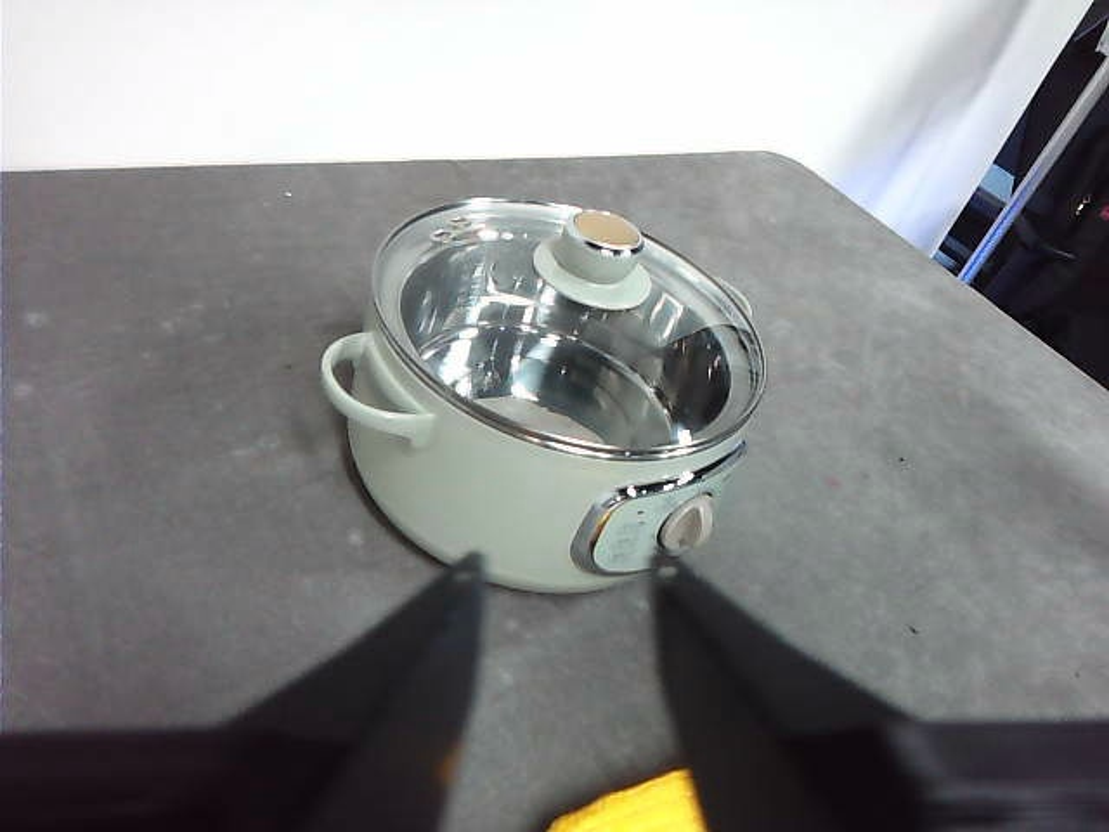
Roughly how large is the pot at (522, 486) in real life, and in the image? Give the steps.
Real span ≈ 21.0 cm
Edges: (369, 319), (727, 472)
Span in pixels = sqrt((727 - 369)^2 + (472 - 319)^2) = 389 px
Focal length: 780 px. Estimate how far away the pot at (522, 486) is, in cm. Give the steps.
Distance = focal length * real span / span in pixels = 780 * 21.0 / 389 = 42.1 cm
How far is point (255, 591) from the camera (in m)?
0.432
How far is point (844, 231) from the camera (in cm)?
100.2
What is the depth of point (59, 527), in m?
0.429
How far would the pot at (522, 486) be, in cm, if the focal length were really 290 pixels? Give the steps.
Distance = focal length * real span / span in pixels = 290 * 21.0 / 389 = 15.7 cm
